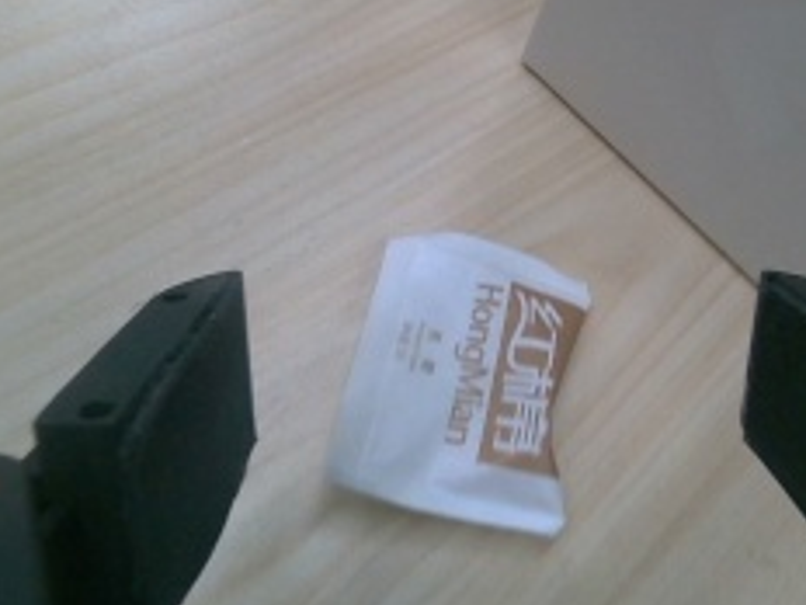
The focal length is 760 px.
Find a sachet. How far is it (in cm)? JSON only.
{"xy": [467, 380], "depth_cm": 16.1}
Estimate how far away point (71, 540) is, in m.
0.07
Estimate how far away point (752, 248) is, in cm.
18.7
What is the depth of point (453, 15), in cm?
22.6
